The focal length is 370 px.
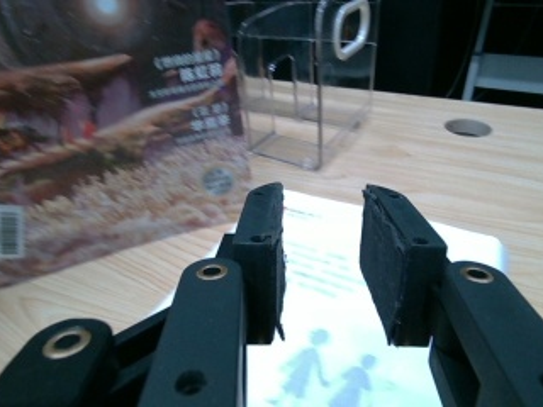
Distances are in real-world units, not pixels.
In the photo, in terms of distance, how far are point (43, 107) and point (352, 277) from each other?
18.7cm

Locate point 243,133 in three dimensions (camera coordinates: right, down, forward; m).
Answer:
(-0.019, -0.048, 0.253)

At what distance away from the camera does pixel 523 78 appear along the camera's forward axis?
1.520 m

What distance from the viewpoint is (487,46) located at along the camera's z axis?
158.0cm

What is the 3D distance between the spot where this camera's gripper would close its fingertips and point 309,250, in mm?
95

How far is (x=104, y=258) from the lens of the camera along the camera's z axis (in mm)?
274

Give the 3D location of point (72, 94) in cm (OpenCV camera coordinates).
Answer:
(-10.8, -5.9, 20.5)

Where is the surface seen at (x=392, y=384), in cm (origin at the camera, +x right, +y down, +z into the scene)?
(4.7, 7.0, 14.0)

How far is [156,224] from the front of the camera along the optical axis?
0.901 ft

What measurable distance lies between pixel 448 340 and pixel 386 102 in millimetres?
457

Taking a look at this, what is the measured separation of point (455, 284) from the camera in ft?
0.214

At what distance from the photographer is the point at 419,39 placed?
4.843 feet

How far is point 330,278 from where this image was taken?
186 mm

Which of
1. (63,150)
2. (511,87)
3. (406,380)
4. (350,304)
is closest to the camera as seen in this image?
(406,380)

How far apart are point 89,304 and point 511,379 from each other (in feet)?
0.810

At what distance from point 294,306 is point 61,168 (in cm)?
16.0

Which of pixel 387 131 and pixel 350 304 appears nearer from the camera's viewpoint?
pixel 350 304

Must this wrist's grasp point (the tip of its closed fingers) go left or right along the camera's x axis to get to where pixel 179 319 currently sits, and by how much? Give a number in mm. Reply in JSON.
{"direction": "left", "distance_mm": 30}

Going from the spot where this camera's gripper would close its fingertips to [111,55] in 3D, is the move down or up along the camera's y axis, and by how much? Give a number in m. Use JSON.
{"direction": "up", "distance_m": 0.086}

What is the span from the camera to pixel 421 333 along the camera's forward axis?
0.257ft

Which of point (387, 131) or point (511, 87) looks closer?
point (387, 131)

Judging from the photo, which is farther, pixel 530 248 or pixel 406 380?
pixel 530 248

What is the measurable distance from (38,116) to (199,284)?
0.189 m

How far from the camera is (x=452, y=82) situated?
173.6 cm

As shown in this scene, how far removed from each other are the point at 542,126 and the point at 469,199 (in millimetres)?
188

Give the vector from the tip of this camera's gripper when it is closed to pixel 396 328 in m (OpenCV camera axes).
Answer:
(0.012, 0.021, -0.033)

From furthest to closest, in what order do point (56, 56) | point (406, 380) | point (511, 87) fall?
1. point (511, 87)
2. point (56, 56)
3. point (406, 380)
